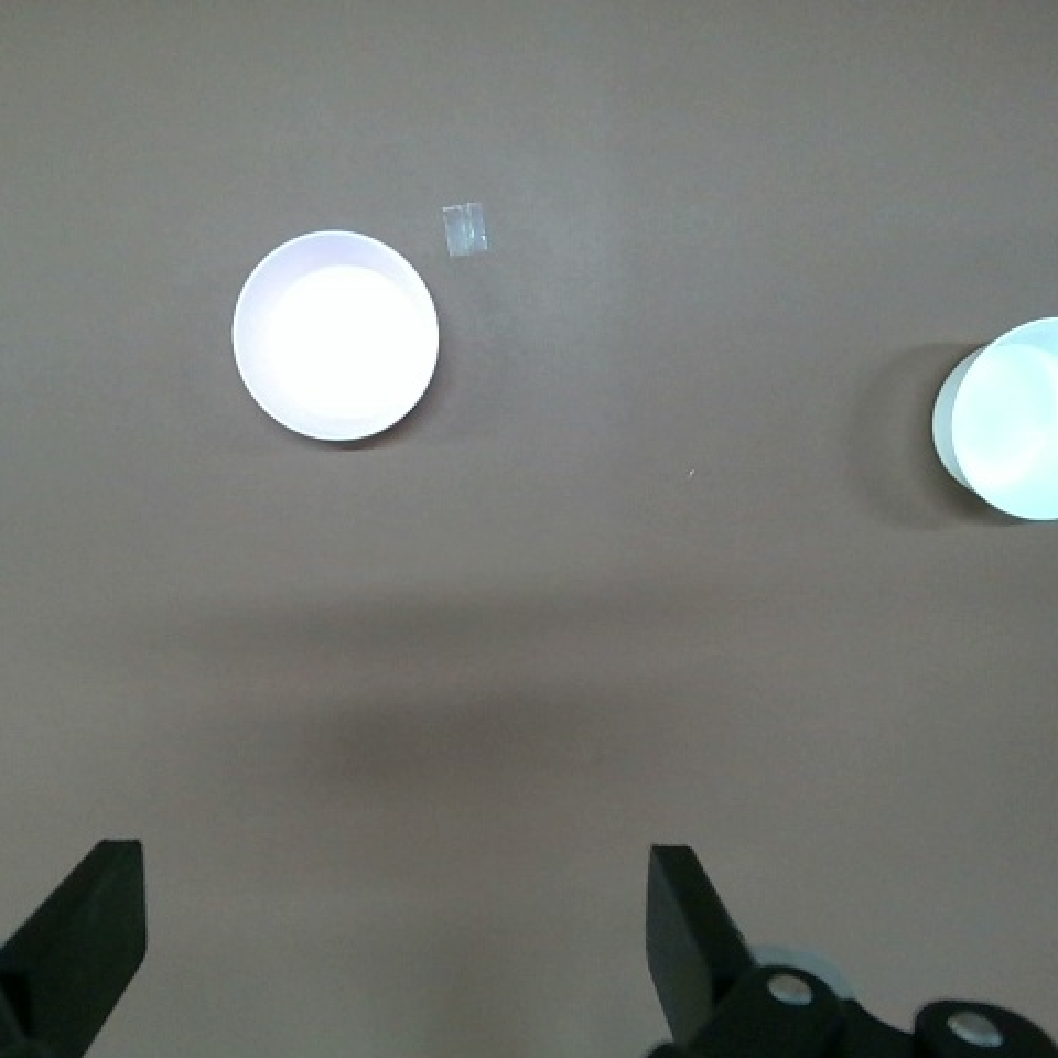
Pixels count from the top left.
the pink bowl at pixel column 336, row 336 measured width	0.13 metres
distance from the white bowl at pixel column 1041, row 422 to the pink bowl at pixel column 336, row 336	0.45 metres
